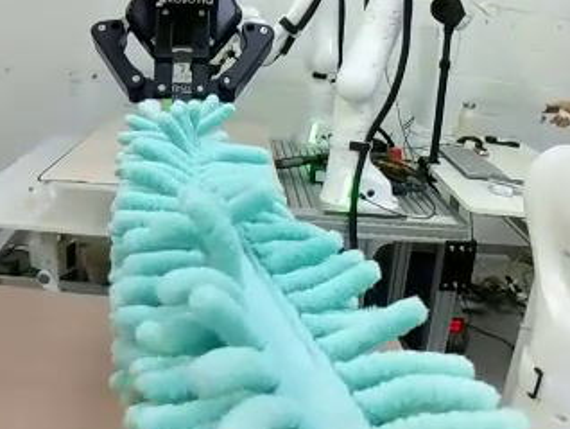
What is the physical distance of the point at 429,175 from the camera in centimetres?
208.0

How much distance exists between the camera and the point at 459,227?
168.1cm

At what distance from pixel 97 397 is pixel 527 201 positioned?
47.2 centimetres

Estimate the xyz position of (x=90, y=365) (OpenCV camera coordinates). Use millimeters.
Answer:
(-195, 151, 617)

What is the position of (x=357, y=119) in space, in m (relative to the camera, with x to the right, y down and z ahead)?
(0.194, -0.253, 1.700)

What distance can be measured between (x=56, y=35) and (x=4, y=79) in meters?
0.343

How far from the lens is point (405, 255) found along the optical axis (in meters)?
1.962

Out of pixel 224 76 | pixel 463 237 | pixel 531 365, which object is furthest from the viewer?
pixel 463 237

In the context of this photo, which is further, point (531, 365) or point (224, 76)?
point (531, 365)

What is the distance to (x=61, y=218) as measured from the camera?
1654mm

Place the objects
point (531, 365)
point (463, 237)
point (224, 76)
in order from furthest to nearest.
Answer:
point (463, 237) > point (531, 365) > point (224, 76)

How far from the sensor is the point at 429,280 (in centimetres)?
196.8

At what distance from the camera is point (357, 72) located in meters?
1.656

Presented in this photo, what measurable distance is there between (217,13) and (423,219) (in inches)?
53.90

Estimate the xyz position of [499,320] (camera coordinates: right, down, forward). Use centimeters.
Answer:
(96.0, 46.7, 276.3)

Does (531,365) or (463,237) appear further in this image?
(463,237)

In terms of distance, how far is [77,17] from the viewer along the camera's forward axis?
2.852 meters

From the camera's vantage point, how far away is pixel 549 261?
24.35 inches

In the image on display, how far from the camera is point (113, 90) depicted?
297.8cm

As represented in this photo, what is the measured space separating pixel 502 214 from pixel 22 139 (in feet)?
7.680

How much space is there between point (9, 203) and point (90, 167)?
0.311 meters

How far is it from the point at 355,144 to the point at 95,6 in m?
1.780
